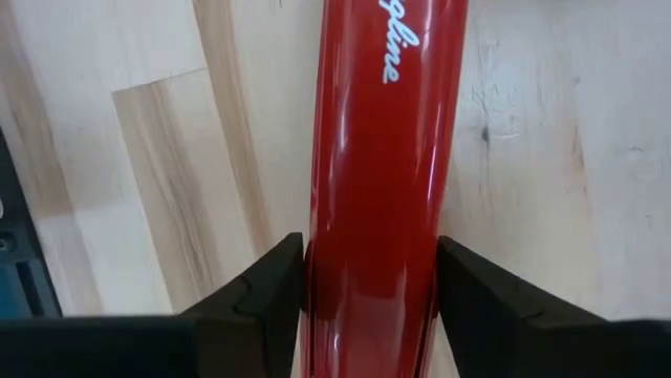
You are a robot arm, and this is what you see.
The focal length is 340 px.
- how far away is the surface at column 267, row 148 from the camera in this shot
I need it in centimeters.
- The surface at column 267, row 148 sits about 13.5 cm away.
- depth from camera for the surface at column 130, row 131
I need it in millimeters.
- About 140 mm from the camera.
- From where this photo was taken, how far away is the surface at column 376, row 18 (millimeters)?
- I'd estimate 76 mm.
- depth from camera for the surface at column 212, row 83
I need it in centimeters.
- Its depth is about 13.4 cm.
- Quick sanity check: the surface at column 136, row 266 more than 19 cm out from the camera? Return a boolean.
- False
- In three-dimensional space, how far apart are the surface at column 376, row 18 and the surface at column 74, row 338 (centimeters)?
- Roughly 7.6 cm in a straight line.
